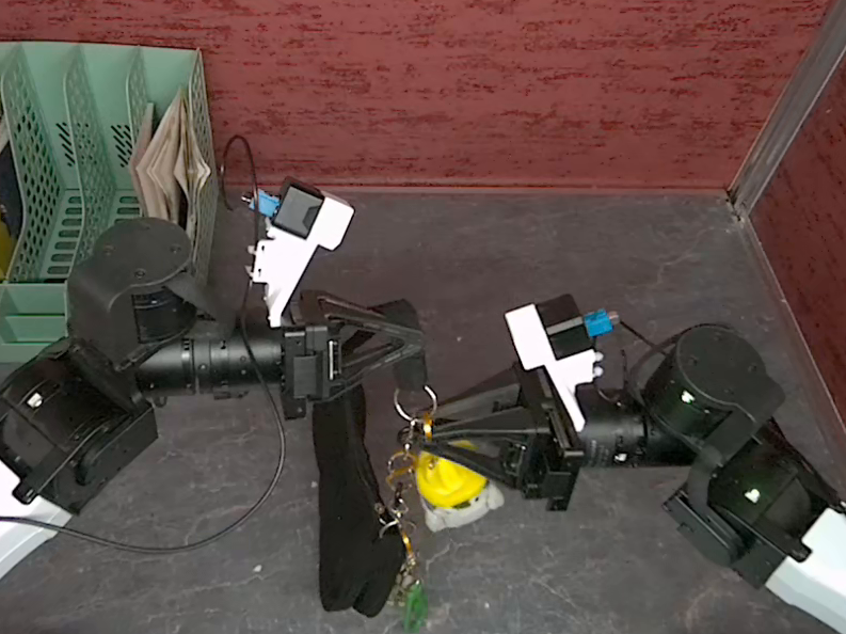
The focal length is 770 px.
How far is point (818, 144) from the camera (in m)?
1.097
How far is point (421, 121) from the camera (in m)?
1.164
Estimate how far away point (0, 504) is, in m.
0.425
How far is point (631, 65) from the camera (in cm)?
108.8
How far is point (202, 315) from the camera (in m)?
0.519
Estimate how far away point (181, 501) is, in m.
0.914
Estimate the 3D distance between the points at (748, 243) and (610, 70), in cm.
38.8
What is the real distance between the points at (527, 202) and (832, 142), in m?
0.422
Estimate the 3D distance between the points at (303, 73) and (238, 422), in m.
0.494
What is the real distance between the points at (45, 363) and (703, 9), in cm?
94.2
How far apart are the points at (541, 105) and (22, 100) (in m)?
0.734
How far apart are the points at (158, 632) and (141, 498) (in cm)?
15.5
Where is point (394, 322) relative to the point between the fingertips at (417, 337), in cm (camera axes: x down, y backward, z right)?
-1.1, 1.1, -1.7
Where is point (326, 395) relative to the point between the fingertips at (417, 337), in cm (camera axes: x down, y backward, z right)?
3.7, 2.3, -6.3
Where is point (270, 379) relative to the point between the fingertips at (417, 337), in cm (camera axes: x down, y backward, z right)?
2.4, 3.7, -10.0
